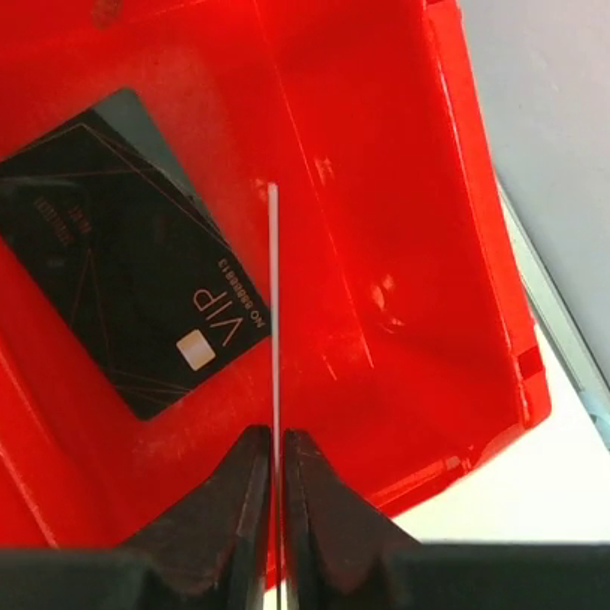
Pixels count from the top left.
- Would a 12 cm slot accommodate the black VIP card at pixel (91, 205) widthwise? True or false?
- True
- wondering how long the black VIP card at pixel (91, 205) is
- 8.4 cm
